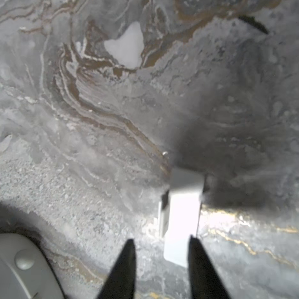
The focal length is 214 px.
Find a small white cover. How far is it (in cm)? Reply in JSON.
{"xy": [181, 207], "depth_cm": 11.6}
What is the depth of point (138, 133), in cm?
11.4
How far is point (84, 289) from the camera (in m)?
0.164
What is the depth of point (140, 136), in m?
0.114
